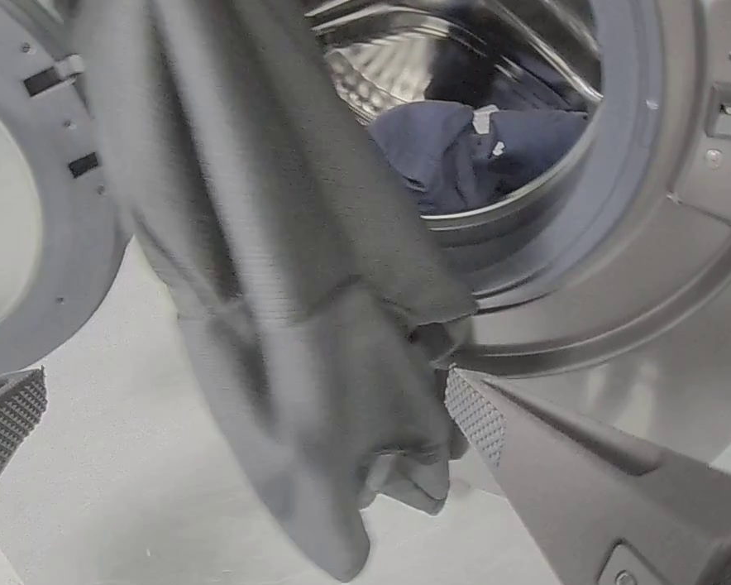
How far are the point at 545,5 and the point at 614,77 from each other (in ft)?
0.997

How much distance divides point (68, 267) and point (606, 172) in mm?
400

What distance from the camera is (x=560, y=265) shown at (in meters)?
0.230

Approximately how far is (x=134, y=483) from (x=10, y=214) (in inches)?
16.60

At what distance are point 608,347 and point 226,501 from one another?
464 millimetres

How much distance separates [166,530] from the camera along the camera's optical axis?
1.628 feet

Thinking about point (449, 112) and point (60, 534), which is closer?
point (449, 112)

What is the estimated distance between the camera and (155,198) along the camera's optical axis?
0.340 feet

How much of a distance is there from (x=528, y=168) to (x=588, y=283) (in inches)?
8.68

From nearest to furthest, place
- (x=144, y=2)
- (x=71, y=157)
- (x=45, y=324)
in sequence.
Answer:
(x=144, y=2), (x=71, y=157), (x=45, y=324)

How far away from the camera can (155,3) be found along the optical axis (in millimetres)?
80

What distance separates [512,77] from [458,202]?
0.231 m

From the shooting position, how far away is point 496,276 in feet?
0.841

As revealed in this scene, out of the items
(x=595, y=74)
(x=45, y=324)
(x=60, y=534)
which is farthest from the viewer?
(x=60, y=534)

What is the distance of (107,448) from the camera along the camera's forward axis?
56.8 centimetres

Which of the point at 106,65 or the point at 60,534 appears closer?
the point at 106,65

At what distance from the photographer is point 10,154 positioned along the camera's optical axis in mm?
241

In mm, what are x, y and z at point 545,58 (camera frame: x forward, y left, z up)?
(416, -207, 232)

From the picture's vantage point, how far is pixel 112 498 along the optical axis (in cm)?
51.8

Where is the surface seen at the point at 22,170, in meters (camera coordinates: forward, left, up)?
(0.254, 0.264, 0.081)

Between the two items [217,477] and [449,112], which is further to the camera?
[217,477]

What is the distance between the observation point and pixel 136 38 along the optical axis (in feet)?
0.277

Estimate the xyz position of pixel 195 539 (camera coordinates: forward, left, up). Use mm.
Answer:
(489, 183, -315)
